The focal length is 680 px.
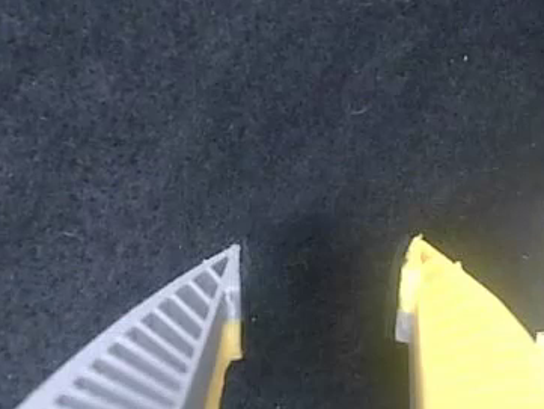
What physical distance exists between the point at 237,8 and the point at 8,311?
0.257ft

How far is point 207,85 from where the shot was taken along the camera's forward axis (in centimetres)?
14.2

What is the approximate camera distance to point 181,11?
0.140m

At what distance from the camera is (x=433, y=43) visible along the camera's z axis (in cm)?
14.0

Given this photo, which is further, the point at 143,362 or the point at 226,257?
the point at 226,257

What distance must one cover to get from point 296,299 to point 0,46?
0.079 meters

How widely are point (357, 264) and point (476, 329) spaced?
4.2 centimetres

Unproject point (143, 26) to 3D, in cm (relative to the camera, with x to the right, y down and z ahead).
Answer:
(-2.6, -3.6, 14.0)

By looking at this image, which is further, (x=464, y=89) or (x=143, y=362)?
(x=464, y=89)

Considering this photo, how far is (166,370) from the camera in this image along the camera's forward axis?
97 mm

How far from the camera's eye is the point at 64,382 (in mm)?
94

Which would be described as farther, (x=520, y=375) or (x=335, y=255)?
(x=335, y=255)

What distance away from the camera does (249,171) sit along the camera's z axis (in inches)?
5.65

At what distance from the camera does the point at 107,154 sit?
14.3 cm

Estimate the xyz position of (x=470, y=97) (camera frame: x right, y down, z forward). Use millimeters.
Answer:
(42, -23, 141)

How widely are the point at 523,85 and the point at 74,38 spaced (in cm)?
9.4

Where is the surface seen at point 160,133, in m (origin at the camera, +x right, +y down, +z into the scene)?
(-0.023, -0.015, 0.143)

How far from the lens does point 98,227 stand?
145mm

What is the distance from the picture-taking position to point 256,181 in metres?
0.144

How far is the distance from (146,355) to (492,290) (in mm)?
79
